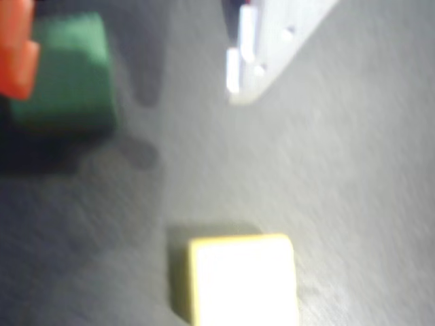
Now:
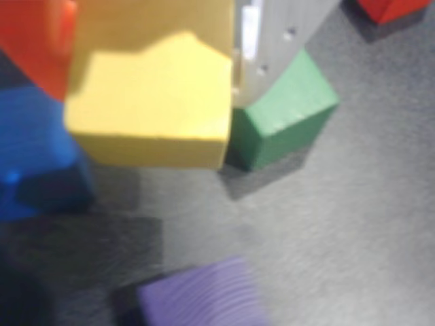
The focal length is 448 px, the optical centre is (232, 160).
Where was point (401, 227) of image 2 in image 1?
[165, 237]
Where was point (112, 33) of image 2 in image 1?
out of view
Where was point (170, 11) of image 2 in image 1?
out of view
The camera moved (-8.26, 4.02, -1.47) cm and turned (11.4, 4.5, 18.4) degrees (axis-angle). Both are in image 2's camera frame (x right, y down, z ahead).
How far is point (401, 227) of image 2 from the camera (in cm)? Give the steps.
In image 1: (165, 237)
Lens distortion: small
With the camera's turn undone = (165, 237) rotated by (-11.4, -4.5, -18.4) degrees = (169, 358)
Disparity in x = 169 - 401 = -232 px
Pixels from centre = 169 - 232 = -63 px
Depth = (focal length × move right - pixels from centre × move ahead) / disparity = (448 × (-8.26) - (-63) × (-1.47)) / (-232) = (-3700.48 - 92.61) / (-232) = -3793.09 / (-232) = 16.3 cm
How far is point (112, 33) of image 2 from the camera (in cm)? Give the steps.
In image 1: out of view, so can't triangulate
Depth by eye ≈ 9.2 cm
